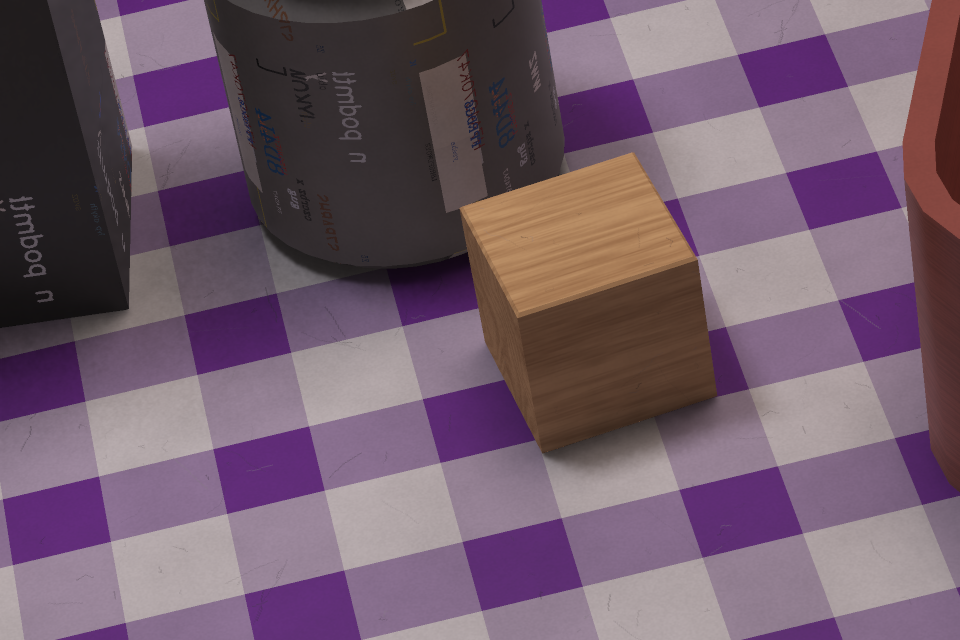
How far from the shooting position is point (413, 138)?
1.00 m

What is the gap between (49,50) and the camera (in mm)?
987

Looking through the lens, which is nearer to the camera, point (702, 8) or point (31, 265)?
point (31, 265)

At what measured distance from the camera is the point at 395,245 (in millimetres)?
1026

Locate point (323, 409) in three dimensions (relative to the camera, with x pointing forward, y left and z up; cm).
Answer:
(100.3, 3.8, -2.2)

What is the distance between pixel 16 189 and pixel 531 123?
5.06 inches

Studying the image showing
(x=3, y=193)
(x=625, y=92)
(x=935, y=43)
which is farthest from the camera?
(x=625, y=92)

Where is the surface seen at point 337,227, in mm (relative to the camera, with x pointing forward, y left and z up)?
(1026, 35, 23)

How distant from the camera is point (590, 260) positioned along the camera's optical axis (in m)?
0.96

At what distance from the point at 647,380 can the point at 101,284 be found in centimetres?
14.9

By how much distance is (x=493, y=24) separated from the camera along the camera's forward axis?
99.9 centimetres

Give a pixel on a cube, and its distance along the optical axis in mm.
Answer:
[589,301], 954 mm

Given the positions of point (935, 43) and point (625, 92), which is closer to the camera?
point (935, 43)

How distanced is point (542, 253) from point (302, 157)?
0.08 m

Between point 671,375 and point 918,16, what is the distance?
16.0cm

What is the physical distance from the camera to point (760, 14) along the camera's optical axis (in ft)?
3.60

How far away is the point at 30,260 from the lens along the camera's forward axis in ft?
3.38

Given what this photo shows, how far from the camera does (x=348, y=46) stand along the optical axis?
0.98 metres
